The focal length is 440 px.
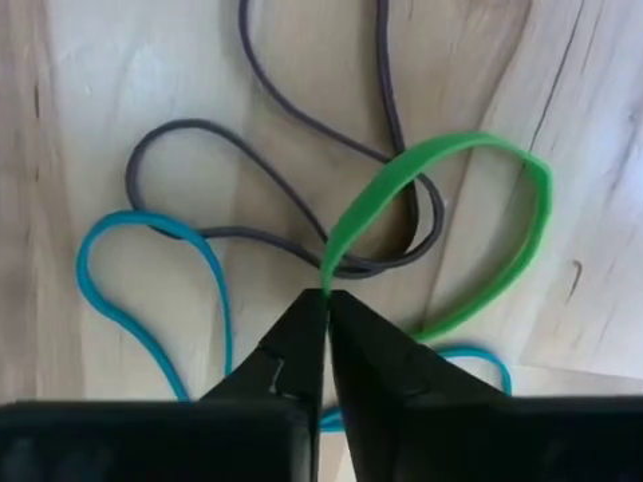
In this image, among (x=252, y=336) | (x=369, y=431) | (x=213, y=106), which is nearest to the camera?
(x=369, y=431)

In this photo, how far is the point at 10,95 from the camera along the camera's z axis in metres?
0.088

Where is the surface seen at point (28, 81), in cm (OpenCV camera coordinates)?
(-6.2, -3.4, 8.8)

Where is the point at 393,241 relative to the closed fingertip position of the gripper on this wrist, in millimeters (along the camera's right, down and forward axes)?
(14, -18, 1)

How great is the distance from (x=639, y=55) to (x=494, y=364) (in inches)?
3.36

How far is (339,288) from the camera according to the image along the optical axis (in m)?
0.114

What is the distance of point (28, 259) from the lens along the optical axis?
10.0 centimetres

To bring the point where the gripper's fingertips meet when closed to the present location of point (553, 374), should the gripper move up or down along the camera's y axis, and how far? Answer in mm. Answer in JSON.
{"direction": "down", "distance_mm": 21}

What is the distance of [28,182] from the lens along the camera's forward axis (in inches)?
3.72

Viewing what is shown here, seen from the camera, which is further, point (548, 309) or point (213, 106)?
point (548, 309)

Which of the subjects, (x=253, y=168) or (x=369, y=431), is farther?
(x=253, y=168)

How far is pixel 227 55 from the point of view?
9.2 cm

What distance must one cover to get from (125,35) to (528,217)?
0.104 metres

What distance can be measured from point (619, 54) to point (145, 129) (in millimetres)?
110

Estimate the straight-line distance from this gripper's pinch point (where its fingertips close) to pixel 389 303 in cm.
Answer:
1.6

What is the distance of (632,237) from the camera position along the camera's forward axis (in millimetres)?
121

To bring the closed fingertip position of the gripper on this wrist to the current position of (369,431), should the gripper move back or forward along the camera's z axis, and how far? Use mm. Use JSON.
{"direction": "back", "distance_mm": 37}

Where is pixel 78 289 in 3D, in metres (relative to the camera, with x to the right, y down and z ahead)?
(-0.060, 0.012, 0.104)

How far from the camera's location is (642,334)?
132 millimetres

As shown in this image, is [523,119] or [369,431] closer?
[369,431]

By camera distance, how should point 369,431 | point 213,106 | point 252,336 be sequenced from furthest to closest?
point 252,336 → point 213,106 → point 369,431

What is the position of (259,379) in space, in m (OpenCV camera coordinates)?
(-0.009, 0.020, 0.064)

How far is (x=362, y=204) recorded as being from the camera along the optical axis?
0.102m

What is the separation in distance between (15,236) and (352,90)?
8.5 cm

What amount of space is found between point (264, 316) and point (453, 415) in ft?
0.250

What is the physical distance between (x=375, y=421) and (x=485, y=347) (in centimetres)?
6.9

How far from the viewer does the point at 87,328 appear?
108mm
